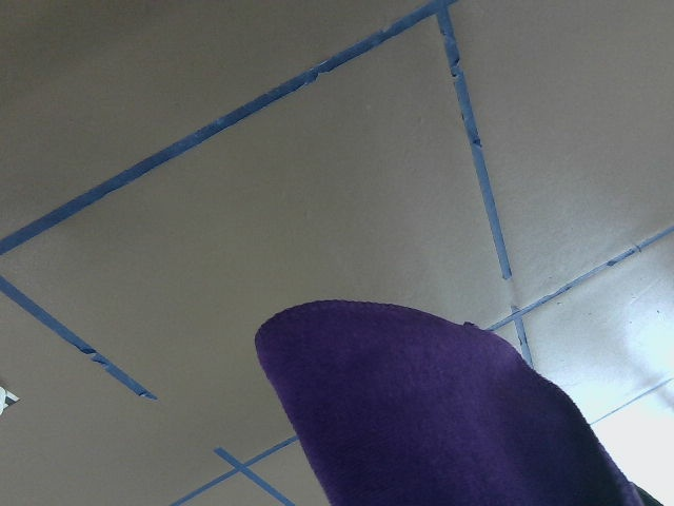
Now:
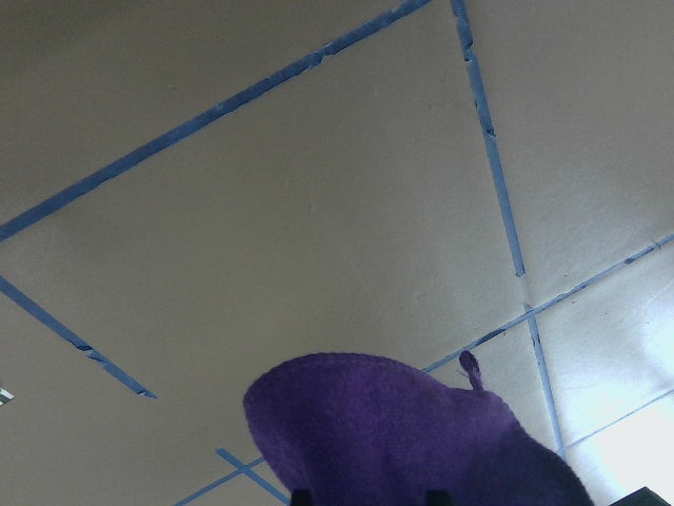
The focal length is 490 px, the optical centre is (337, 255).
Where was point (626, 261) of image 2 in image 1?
[608, 264]
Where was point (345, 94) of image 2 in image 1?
[339, 108]
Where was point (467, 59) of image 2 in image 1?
[454, 75]
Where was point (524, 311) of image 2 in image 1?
[511, 312]
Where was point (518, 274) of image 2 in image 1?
[505, 277]
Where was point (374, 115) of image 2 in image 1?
[366, 127]
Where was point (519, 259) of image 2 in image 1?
[506, 262]
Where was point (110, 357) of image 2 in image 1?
[112, 360]
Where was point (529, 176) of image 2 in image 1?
[514, 184]
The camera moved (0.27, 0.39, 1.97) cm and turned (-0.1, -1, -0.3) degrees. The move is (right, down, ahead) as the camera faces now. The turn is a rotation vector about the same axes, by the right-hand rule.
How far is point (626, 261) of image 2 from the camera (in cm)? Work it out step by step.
In image 1: (608, 264)
Lens distortion: small
Corrected for the turn = (608, 264) rotated by (0.1, 1, 0.3) degrees = (619, 265)
Disparity in x = 619 - 626 = -7 px, too small to triangulate
Estimated depth ≈ 59.8 cm
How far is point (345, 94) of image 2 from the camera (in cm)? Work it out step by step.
In image 1: (339, 108)
Lens distortion: small
Corrected for the turn = (339, 108) rotated by (0.1, 1, 0.3) degrees = (348, 107)
Disparity in y = 107 - 94 = 13 px
Pixels from centre = 107 - 255 = -148 px
Depth = (focal length · move down - pixels from centre · move ahead) / disparity = (490 · 0.39 - (-148) · 1.97) / 13 = (191.1 - (-291.56)) / 13 = 482.66 / 13 = 37.1 cm
